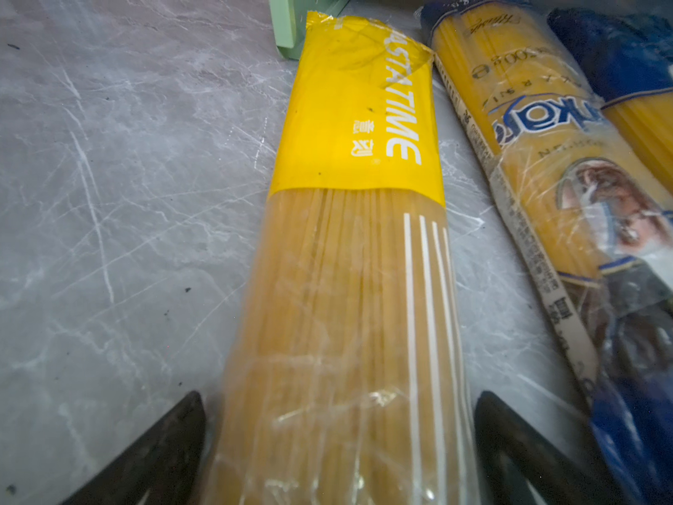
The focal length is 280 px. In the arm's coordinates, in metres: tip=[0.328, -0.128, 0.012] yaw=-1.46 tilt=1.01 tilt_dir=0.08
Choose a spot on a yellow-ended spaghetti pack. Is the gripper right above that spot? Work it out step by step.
Yellow-ended spaghetti pack: at (347, 419)
Spot straight below the gripper: (339, 411)
Offset right in the picture ≈ 0.001 m
Offset up in the picture ≈ -0.002 m
Picture right, in the arm's axes = (cos(yaw), sin(yaw)) = (cos(-1.46), sin(-1.46)) = (0.111, -0.994)
Picture up, in the arm's axes = (-sin(yaw), cos(yaw)) = (0.994, 0.111)
Move = offset right * picture right + offset up * picture up = 0.001 * (0.111, -0.994) + (-0.002) * (0.994, 0.111) = (-0.002, -0.001) m
New position = tip + move = (0.328, -0.128) + (-0.002, -0.001) = (0.326, -0.129) m
Distance to move = sqrt((-0.002)^2 + (-0.001)^2) = 0.002 m
Lined up (within 0.02 m)? 0.002 < 0.02, so yes
